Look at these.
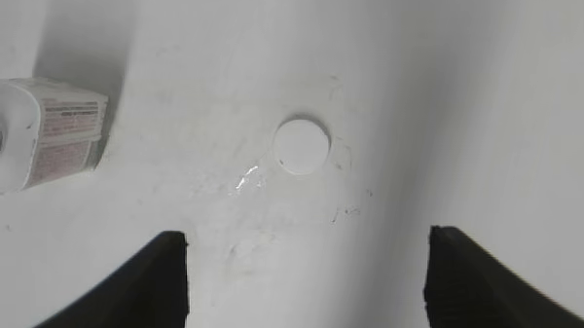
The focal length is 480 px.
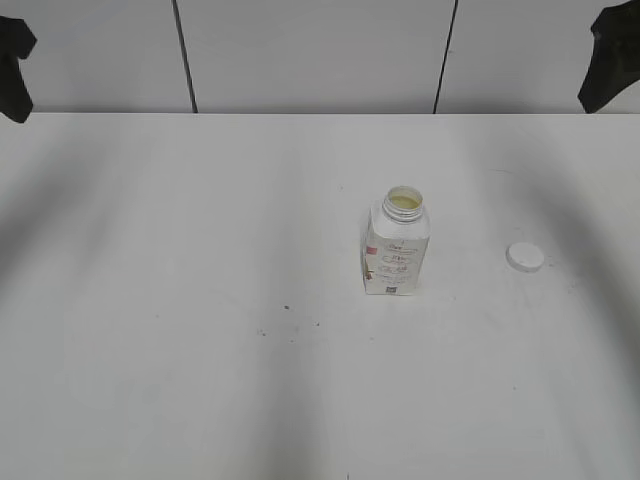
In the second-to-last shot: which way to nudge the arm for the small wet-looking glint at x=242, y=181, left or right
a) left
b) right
a

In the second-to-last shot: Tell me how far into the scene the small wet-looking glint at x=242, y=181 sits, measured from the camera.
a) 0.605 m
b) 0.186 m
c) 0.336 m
c

